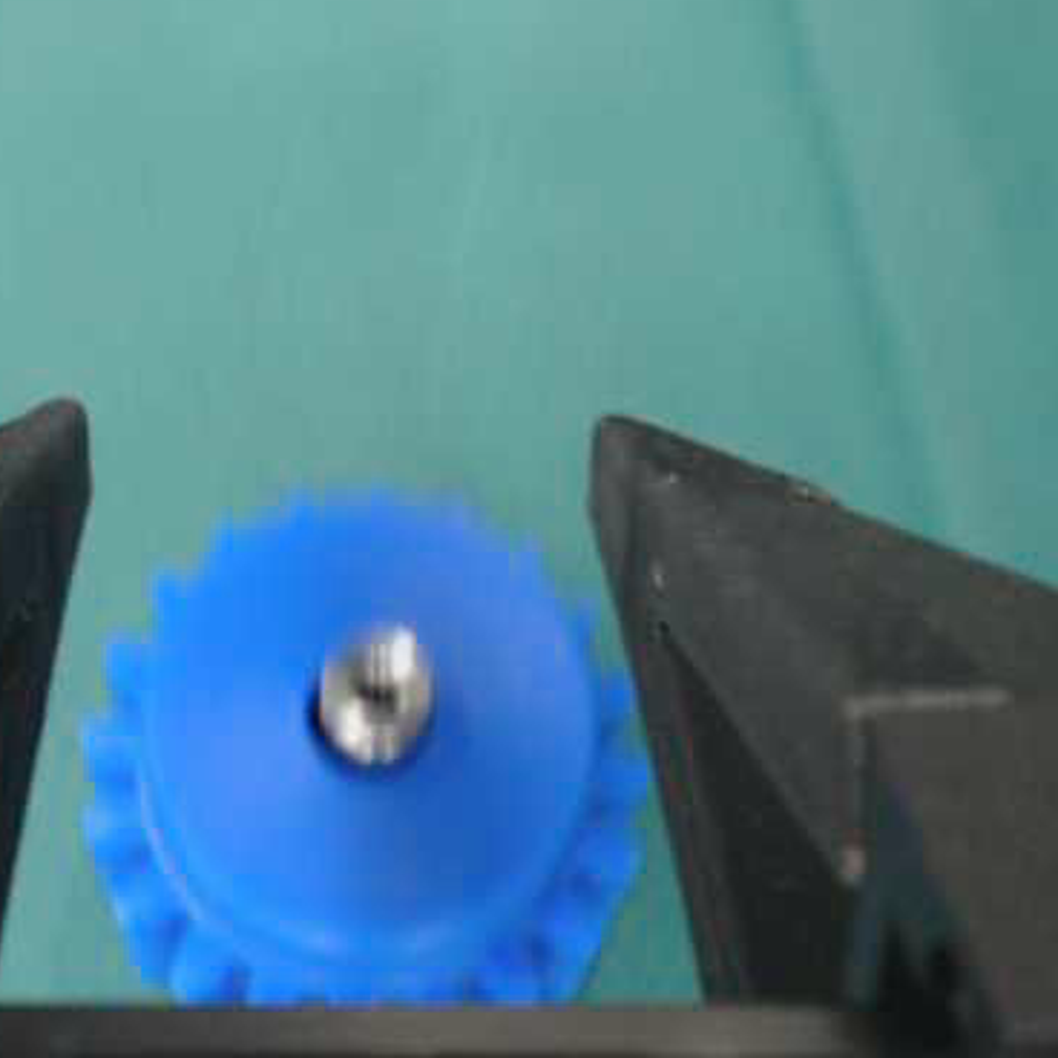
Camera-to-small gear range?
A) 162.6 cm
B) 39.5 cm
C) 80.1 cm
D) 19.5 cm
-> D)
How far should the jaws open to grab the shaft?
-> 1.2 cm
